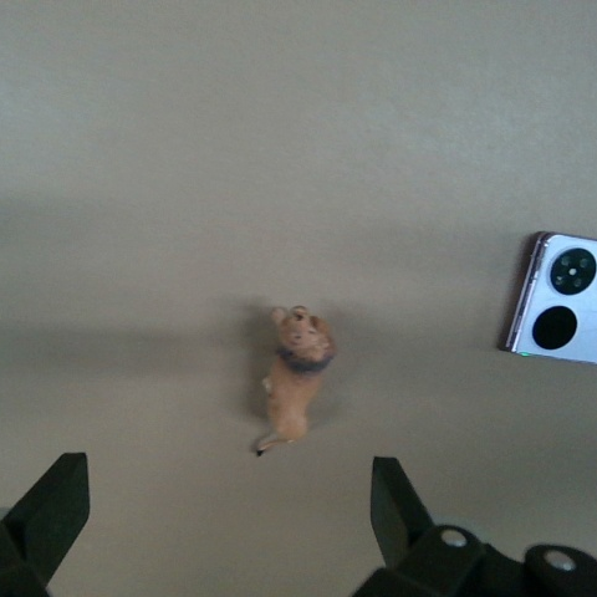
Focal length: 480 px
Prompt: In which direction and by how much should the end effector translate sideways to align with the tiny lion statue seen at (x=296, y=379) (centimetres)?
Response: right 3.1 cm

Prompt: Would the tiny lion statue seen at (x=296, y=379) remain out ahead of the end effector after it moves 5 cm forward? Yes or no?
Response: yes

